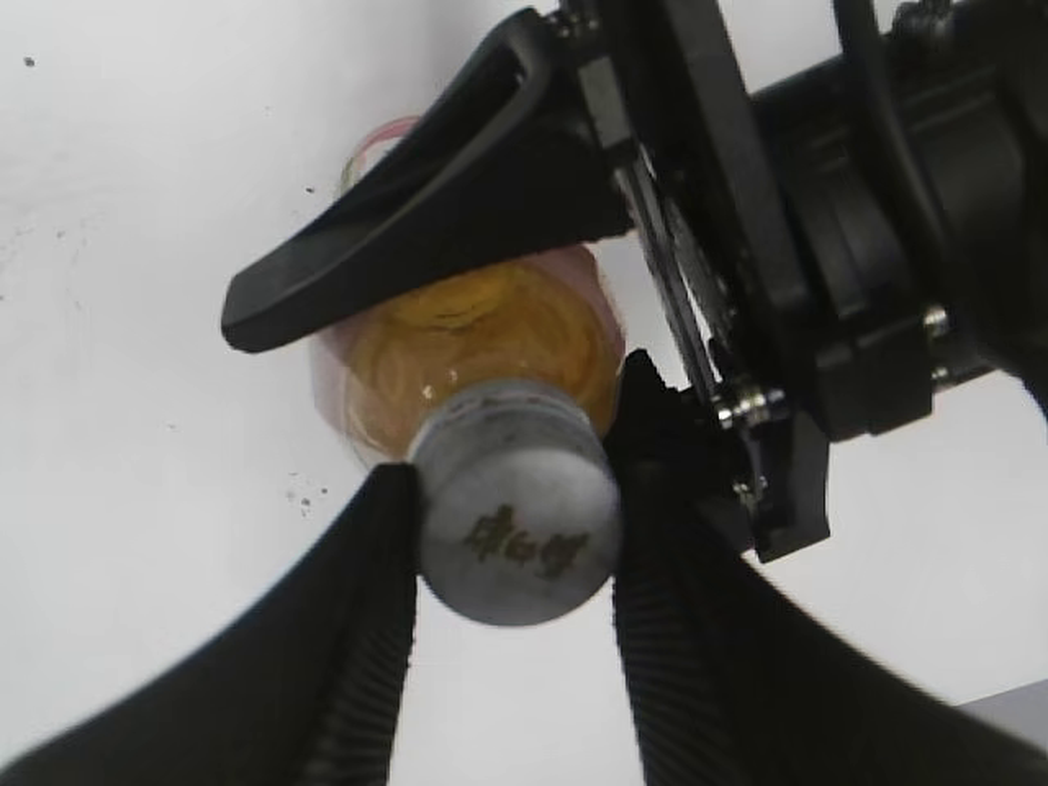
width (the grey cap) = 2.7 centimeters
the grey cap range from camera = 10.8 centimeters
